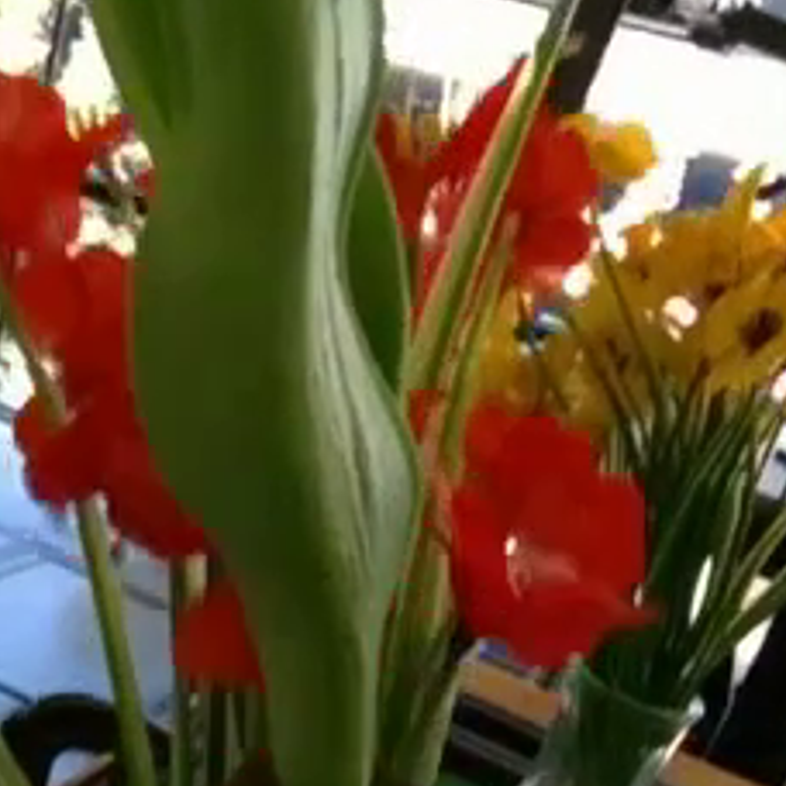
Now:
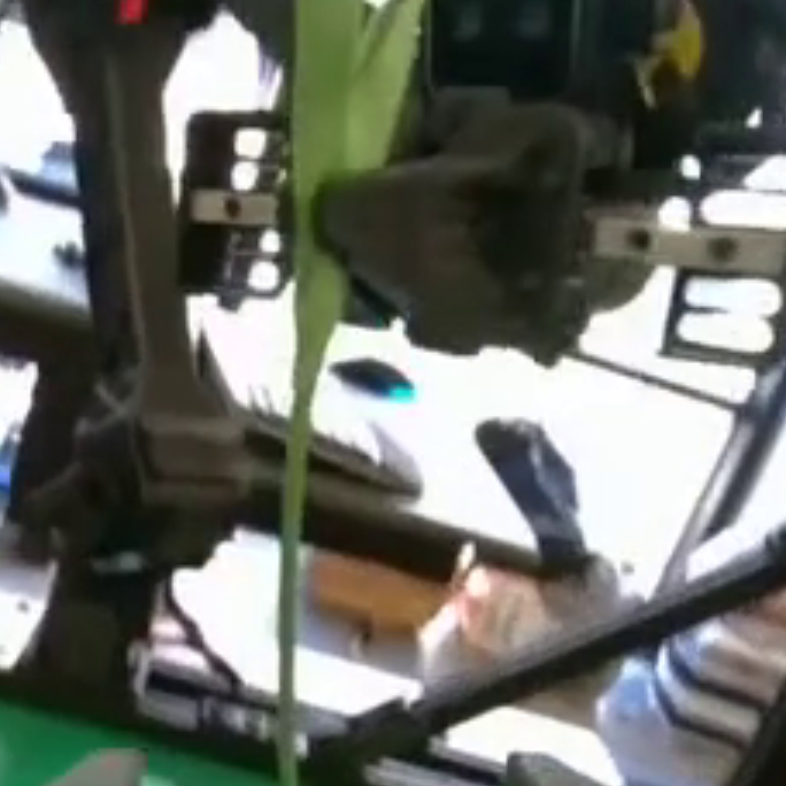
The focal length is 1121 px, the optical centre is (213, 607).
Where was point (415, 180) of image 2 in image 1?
moved
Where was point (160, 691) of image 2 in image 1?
out of view
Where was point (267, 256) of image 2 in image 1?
out of view
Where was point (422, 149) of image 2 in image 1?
moved
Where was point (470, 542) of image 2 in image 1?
out of view
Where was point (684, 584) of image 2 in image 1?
out of view
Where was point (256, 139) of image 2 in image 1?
out of view
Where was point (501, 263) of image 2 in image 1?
moved
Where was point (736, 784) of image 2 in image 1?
out of view
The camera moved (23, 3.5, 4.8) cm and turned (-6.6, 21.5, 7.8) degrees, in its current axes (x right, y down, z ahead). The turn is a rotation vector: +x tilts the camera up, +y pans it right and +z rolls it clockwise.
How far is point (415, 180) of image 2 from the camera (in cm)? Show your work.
In image 1: it moved, so can't triangulate
Depth ≈ 23.9 cm
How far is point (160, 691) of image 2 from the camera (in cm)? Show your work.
In image 1: out of view, so can't triangulate
Depth ≈ 60.0 cm
